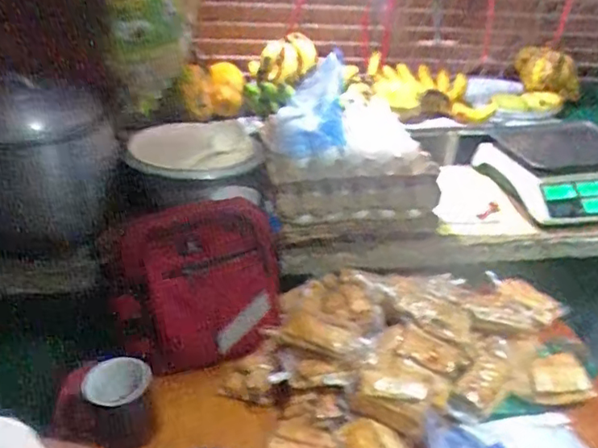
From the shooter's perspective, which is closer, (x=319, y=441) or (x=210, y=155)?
(x=319, y=441)

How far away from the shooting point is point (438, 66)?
4.065 feet

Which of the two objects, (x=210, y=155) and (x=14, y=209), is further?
(x=210, y=155)

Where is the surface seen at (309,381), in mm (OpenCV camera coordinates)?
(14, 215, 776)

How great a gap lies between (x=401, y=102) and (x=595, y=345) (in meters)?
0.674

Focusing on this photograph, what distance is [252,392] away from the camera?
2.652ft

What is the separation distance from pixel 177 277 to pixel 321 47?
22.93 inches

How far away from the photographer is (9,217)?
857 mm

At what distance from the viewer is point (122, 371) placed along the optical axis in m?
0.748

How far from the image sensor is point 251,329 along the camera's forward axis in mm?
854

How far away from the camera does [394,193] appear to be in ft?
3.121

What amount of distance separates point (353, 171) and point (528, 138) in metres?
0.519

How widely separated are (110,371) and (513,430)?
549mm

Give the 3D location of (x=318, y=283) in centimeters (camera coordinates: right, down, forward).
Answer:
(3.4, 10.1, 97.4)

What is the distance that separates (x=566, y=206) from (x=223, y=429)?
71.6cm

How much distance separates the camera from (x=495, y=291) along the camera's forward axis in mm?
961

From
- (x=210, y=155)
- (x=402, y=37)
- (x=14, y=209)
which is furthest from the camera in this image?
(x=402, y=37)

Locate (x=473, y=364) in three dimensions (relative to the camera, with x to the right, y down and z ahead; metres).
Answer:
(0.244, 0.197, 0.797)

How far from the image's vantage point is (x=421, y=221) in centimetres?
97.9

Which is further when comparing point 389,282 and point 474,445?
point 389,282

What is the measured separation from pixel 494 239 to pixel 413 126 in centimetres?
29.7

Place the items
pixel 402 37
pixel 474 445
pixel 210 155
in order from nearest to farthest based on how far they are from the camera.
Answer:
pixel 474 445 → pixel 210 155 → pixel 402 37

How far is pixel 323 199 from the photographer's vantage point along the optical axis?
3.093ft
